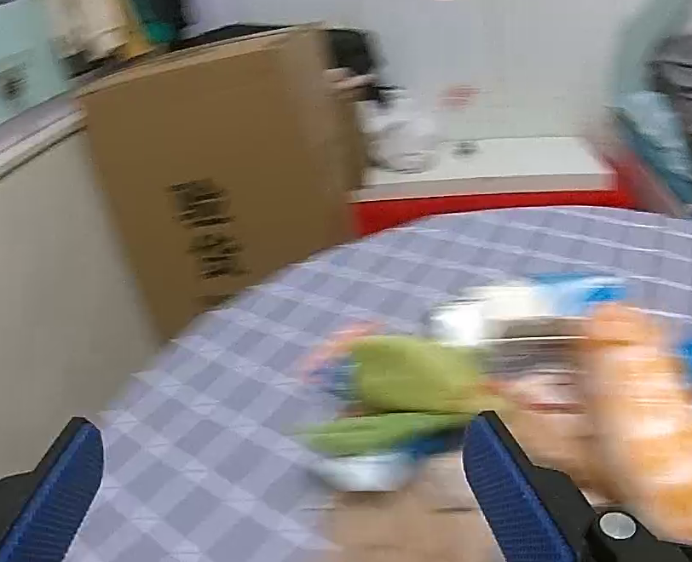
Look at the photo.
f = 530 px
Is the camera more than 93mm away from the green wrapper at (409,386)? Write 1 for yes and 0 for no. 1
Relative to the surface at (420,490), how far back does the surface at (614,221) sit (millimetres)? 211mm.
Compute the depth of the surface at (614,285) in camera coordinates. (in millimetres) Depth: 296mm.
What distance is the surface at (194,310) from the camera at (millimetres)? It's 1140mm away.
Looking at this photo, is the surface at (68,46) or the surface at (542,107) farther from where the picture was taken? The surface at (542,107) is the farther one.
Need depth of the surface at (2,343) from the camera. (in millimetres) Estimated at 748mm.
